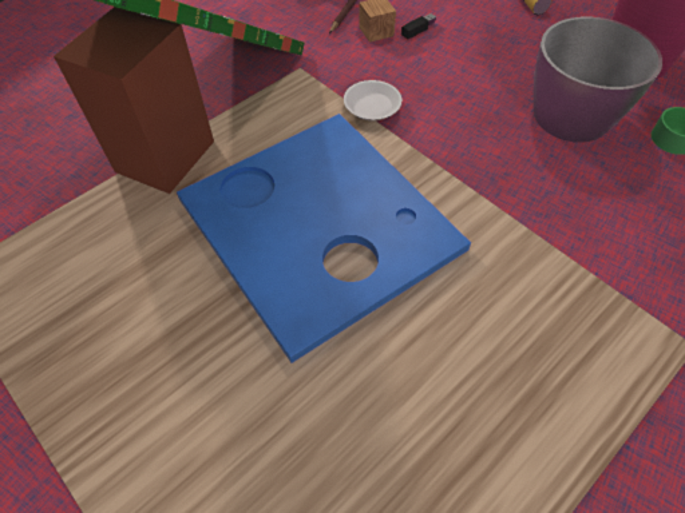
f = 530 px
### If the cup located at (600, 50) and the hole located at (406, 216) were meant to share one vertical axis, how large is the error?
about 19.9 cm

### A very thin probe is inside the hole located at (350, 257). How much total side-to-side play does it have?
about 4.0 cm

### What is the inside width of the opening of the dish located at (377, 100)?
about 4.8 cm

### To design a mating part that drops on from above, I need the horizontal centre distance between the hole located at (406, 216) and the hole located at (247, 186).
about 12.6 cm

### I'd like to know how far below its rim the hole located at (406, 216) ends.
about 0.3 cm

